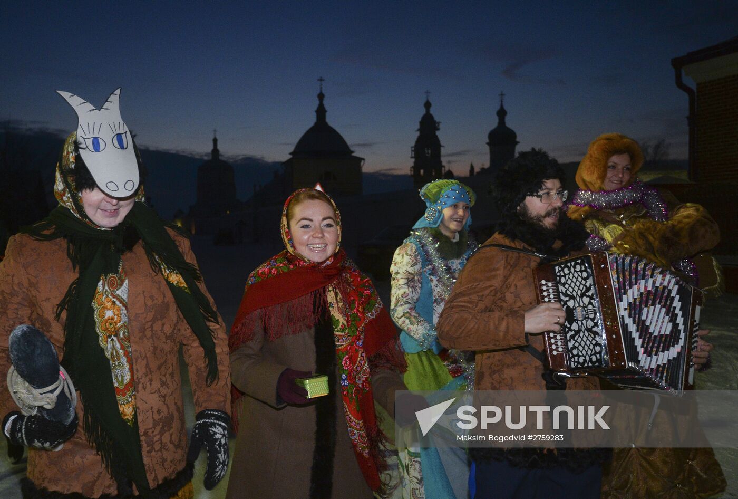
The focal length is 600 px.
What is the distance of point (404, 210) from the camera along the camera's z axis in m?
28.6

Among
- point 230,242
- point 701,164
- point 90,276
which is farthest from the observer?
point 230,242

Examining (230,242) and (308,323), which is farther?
(230,242)

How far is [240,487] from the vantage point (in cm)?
271

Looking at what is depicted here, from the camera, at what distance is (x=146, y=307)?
2326 mm

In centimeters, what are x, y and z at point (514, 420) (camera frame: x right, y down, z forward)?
(66, 78, 276)

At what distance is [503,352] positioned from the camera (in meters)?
2.89

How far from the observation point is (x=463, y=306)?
9.37 feet

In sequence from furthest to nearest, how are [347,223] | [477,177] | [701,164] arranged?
1. [347,223]
2. [477,177]
3. [701,164]

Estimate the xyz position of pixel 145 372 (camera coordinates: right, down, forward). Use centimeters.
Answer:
(-85, 47, 229)

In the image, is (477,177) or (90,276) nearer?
(90,276)

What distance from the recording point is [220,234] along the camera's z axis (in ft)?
155

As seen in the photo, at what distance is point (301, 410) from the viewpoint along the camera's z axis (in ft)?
9.08

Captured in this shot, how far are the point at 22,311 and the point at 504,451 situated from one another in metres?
2.11

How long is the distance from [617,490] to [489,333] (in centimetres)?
180

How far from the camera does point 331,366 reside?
2818 mm

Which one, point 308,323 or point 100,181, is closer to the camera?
point 100,181

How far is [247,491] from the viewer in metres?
2.71

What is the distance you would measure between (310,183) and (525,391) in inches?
3078

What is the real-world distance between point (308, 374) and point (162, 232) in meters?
0.86

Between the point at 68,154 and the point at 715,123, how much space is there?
1531 centimetres

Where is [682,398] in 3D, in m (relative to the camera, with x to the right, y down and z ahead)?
(1.87, 0.89, 3.59)

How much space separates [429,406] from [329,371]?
488mm
